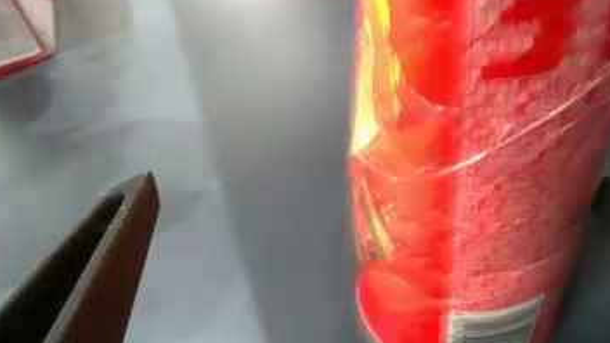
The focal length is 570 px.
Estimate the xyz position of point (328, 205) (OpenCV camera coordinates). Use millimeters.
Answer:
(10, 15, 254)

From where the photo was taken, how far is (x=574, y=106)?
0.10 meters

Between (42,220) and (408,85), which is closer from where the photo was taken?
(408,85)

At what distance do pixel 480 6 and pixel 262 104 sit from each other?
0.751 feet

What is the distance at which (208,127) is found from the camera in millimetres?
301

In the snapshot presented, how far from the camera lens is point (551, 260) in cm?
13.5

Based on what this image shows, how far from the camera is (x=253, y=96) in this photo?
31.5 centimetres

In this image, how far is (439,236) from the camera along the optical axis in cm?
12.8

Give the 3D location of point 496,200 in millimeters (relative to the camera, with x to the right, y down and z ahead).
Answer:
(40, 6, 116)

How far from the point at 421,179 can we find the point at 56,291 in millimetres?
72

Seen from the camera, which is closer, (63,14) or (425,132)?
(425,132)

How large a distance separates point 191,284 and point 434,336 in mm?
114

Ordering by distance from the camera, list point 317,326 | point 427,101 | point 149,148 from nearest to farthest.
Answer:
point 427,101 → point 317,326 → point 149,148

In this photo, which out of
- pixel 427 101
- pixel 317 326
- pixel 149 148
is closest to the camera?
pixel 427 101

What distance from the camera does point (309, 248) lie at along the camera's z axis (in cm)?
23.9

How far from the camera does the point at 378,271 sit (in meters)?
0.15

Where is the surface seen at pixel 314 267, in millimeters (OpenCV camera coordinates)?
(4, 40, 232)

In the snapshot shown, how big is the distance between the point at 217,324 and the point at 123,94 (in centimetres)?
16.6

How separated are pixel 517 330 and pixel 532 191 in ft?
0.19

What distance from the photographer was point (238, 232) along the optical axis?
0.819 feet

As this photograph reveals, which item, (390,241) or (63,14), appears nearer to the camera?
(390,241)

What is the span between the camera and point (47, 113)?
1.069ft

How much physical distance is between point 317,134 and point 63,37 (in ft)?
0.65
